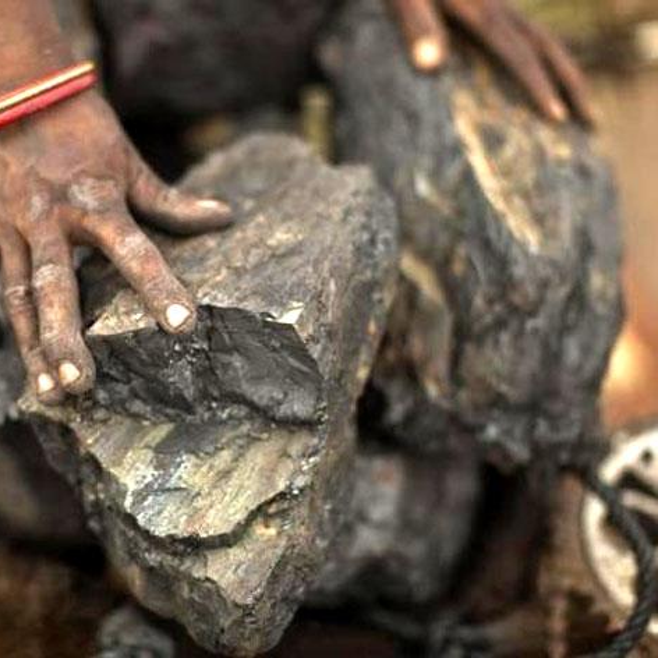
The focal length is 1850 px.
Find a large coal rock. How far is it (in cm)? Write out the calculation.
Position in the image: (236, 395)
Edges: (173, 616), (307, 148)
Size in pixels = sqrt((307 - 173)^2 + (616 - 148)^2) = 487 px
Real size: about 24.6 cm
Distance = focal length * real size / size in pixels = 1850 * 24.6 / 487 = 93.4 cm
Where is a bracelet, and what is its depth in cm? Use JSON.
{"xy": [28, 99], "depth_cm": 98.2}
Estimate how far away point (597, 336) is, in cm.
107.4
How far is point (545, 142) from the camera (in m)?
1.11
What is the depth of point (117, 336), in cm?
92.4
